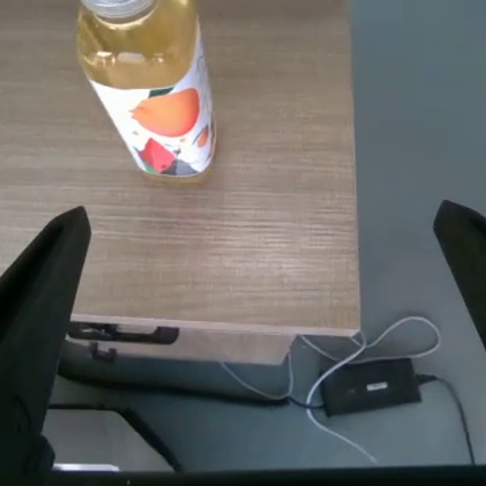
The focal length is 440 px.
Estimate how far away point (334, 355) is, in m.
0.982
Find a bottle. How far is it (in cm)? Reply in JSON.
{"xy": [138, 34], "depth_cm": 21.0}
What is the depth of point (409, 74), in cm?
120.8
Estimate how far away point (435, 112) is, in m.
1.169
